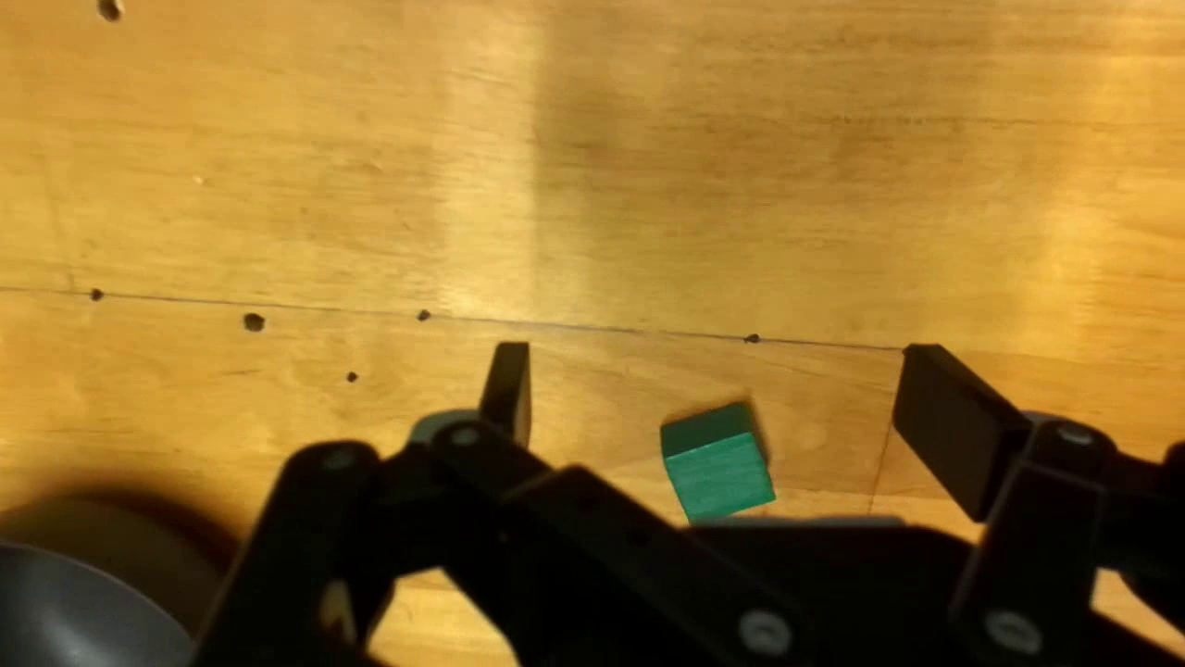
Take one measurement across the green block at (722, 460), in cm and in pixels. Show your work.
Physical span: about 4.7 cm
Edge pixels: (668, 476), (765, 448)
Span in pixels = sqrt((765 - 668)^2 + (476 - 448)^2) = 101 px
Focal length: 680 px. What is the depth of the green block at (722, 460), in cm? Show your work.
Depth = focal length * physical span / span in pixels = 680 * 4.7 / 101 = 31.6 cm
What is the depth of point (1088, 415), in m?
0.325
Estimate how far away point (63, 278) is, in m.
0.330
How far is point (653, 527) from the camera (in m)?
0.086
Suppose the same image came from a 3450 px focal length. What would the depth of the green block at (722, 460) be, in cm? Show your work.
Depth = focal length * physical span / span in pixels = 3450 * 4.7 / 101 = 160.5 cm
